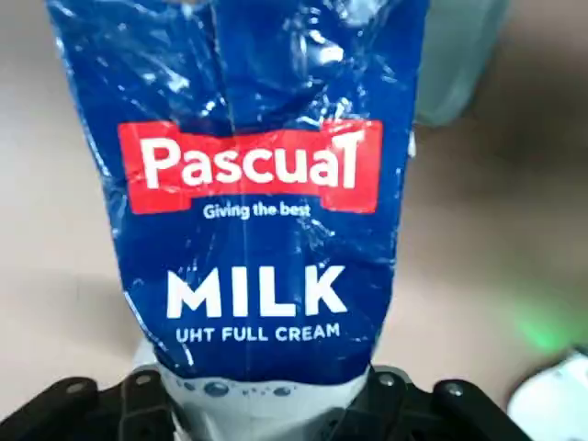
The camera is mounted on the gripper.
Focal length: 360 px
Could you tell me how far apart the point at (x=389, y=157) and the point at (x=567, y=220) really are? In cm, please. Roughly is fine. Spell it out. forty-nine centimetres
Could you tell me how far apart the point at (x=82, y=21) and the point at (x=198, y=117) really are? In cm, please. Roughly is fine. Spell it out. three centimetres
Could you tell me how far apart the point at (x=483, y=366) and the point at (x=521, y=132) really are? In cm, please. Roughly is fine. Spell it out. thirty-five centimetres
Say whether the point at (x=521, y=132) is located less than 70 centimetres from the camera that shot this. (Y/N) Y
